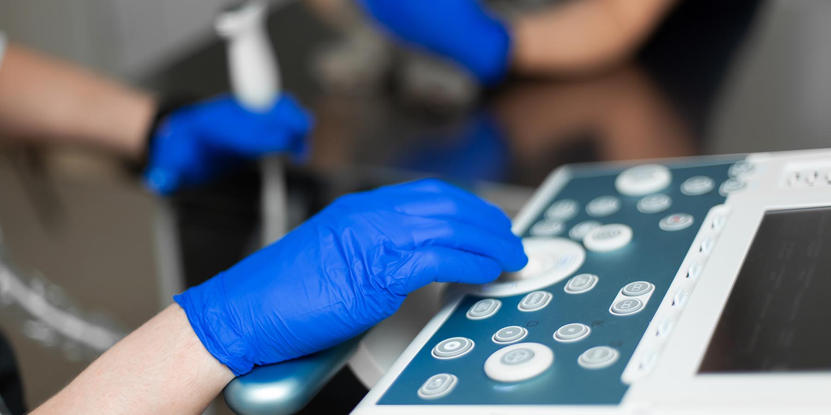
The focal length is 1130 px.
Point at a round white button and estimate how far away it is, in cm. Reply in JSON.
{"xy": [539, 266], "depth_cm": 65.6}
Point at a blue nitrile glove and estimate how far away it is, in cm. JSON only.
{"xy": [348, 271], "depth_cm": 63.3}
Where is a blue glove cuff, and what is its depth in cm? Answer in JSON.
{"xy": [215, 326], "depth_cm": 63.7}
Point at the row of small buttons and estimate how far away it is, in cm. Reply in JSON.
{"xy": [679, 294], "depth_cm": 57.5}
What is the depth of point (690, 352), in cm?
52.7
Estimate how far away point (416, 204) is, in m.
0.66
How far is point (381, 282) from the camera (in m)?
0.63
